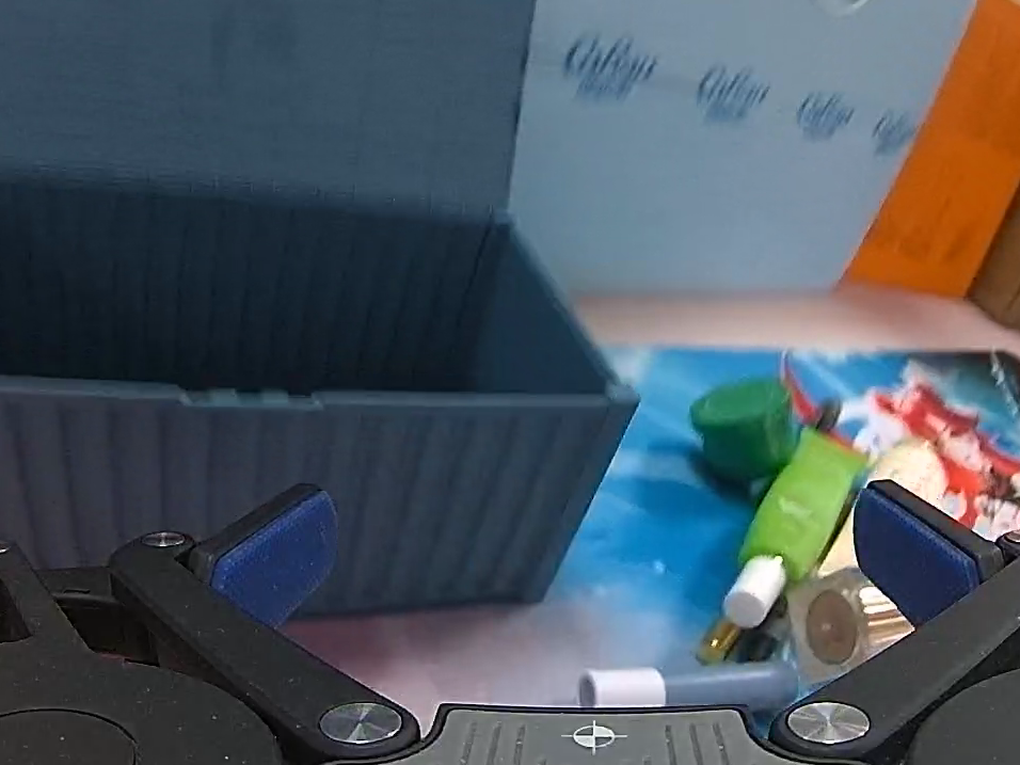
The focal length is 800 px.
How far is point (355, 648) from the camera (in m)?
0.217
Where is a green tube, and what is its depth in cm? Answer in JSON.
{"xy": [805, 493], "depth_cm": 32.2}
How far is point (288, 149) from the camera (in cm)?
24.8
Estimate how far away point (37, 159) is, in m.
0.202
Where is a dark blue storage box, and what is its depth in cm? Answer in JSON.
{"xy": [223, 426], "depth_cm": 16.6}
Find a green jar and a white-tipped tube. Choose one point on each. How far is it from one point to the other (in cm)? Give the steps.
Green jar: at (740, 420), depth ≈ 33.2 cm
White-tipped tube: at (682, 683), depth ≈ 23.9 cm
Gap across the image ≈ 8.1 cm
Depth gap = 33.2 − 23.9 = 9.3 cm
Straight-line distance = √(gap across the image² + depth gap²) = √(8.1² + 9.3²) = 12.3 cm
